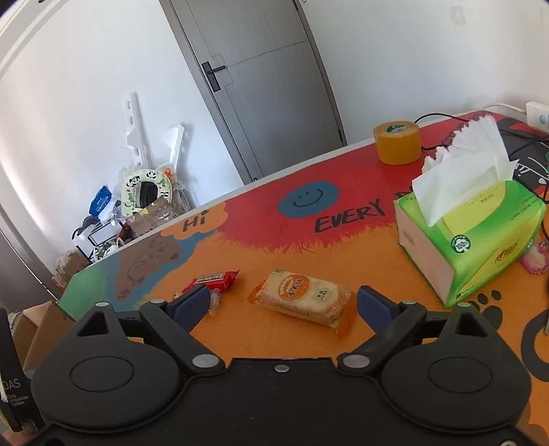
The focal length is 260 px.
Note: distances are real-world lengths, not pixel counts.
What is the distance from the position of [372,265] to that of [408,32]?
83.3 centimetres

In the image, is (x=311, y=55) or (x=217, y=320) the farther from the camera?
(x=311, y=55)

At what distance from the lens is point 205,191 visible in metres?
1.915

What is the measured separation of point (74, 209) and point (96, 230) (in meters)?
0.394

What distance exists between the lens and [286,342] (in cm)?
21.1

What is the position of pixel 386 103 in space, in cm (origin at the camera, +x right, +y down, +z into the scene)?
(48.0, -56.2, 100.6)

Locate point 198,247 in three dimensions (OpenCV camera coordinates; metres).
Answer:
(-0.131, 0.034, 0.384)

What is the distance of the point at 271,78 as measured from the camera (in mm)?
1549

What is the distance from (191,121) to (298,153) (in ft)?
2.714

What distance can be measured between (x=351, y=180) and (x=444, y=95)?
0.585m

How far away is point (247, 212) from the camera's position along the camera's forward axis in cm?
41.2

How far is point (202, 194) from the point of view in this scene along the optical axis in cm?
192.0

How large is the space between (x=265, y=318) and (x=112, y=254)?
0.466 meters

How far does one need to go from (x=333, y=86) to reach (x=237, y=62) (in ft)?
2.228

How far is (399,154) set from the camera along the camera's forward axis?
357mm

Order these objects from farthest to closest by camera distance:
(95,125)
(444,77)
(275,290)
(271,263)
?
(95,125) > (444,77) > (271,263) > (275,290)

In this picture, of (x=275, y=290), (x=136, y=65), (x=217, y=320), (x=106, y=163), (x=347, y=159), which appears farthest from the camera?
(x=106, y=163)

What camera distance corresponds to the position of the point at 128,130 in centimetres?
147.7

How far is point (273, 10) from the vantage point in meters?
1.269

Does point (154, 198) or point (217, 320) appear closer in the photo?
point (217, 320)

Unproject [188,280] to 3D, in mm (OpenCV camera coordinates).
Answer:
(-128, 74, 328)

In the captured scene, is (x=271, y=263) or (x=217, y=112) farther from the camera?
(x=217, y=112)

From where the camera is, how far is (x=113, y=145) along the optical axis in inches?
61.52
